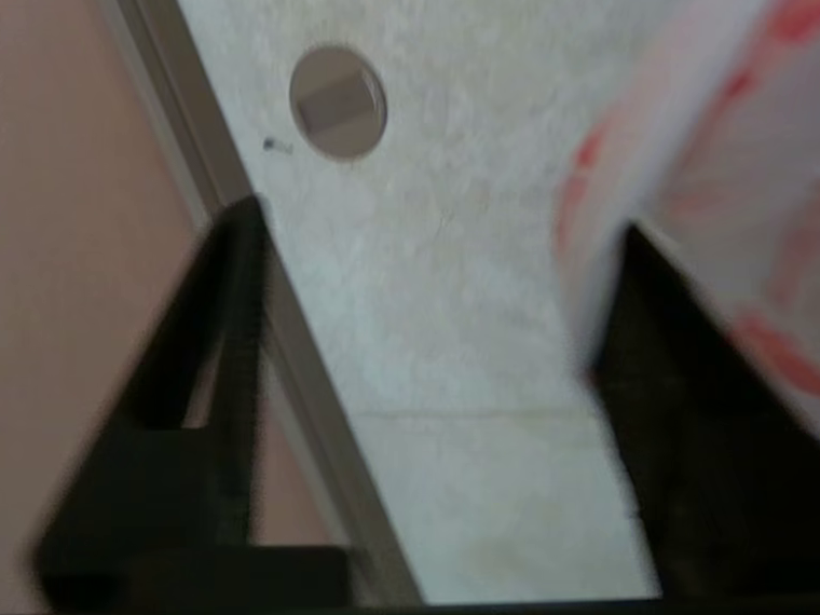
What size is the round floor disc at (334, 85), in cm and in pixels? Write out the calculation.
True size ≈ 6.1 cm
Endpoints: (327, 45), (349, 160)
Size in pixels = √((349 - 327)² + (160 - 45)²) = 117 px
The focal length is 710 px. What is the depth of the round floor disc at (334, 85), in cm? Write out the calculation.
Distance = focal length × true size / size in pixels = 710 × 6.1 / 117 = 37.0 cm
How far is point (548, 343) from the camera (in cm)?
35.4
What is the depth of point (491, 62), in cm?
32.5
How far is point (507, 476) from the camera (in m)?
0.39
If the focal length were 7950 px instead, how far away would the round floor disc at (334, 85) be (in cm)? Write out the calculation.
Distance = focal length × true size / size in pixels = 7950 × 6.1 / 117 = 414.5 cm
